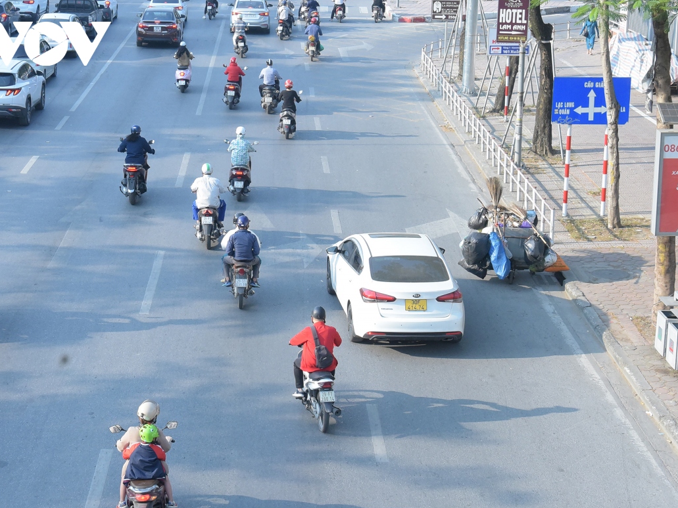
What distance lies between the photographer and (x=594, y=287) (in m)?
15.0

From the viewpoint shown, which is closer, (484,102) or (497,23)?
(497,23)

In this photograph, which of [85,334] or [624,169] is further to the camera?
[624,169]

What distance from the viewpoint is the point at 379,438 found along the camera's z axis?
1033 cm

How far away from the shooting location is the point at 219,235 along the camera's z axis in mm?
17022

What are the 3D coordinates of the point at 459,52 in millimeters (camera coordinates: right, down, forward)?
(4773, -8007, 35787)

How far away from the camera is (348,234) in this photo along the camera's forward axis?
57.8ft

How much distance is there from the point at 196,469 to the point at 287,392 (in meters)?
2.18

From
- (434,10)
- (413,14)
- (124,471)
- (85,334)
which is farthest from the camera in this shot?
(413,14)

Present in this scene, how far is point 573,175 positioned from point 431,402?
469 inches

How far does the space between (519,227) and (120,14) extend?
38.1 meters

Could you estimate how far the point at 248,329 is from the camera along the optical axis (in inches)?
530

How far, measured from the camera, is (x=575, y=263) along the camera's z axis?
16.2 meters

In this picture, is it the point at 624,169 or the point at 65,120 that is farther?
the point at 65,120

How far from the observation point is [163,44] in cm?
3994

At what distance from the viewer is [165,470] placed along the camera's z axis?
8253mm

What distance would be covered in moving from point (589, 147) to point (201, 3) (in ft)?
116

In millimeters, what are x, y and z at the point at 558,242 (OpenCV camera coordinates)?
(4177, -213, 17147)

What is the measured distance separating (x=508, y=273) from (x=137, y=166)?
830 centimetres

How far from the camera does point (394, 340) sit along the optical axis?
12.5m

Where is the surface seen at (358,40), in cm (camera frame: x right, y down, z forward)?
(96, -1036, 4379)

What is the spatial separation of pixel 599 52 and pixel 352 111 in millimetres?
16741

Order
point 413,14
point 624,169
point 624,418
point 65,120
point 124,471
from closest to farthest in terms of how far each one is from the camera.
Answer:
point 124,471 < point 624,418 < point 624,169 < point 65,120 < point 413,14
